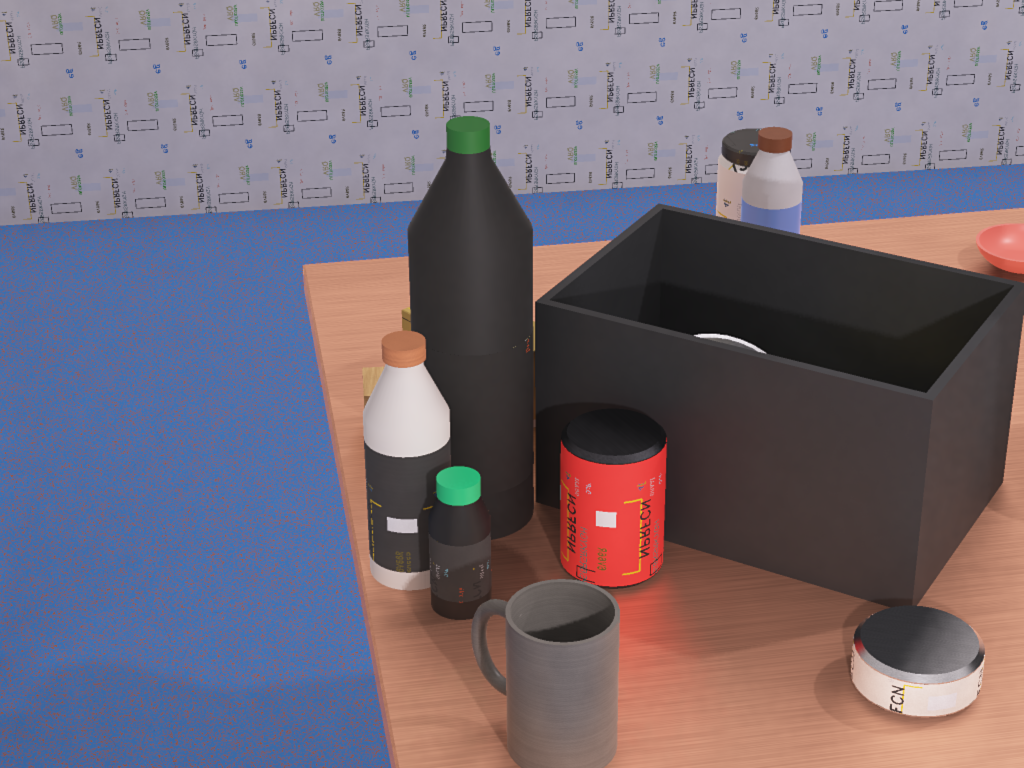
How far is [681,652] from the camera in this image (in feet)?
4.612

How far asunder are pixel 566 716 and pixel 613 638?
2.22 inches

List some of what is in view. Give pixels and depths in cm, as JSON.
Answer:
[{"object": "can", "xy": [917, 661], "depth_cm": 133.6}, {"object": "bottle", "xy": [403, 462], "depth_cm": 142.2}]

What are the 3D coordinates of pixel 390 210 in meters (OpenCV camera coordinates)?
(-0.232, -0.331, 3.954)

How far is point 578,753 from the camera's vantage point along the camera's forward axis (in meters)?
1.282

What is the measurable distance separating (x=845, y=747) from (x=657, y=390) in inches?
11.63

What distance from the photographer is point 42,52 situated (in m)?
3.759

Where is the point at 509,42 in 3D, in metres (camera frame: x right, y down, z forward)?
(-0.005, -0.637, 3.867)

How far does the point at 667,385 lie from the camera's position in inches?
57.71

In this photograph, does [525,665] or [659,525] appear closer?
[525,665]

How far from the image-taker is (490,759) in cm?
130.8

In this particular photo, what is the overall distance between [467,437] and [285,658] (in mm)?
1283

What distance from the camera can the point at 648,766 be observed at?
130.1 cm

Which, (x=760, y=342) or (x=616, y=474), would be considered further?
(x=760, y=342)

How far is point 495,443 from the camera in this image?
1.492 meters

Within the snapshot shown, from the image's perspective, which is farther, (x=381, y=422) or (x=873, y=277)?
(x=873, y=277)

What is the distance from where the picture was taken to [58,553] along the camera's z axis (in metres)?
2.923

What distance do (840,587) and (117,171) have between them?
2.665 meters
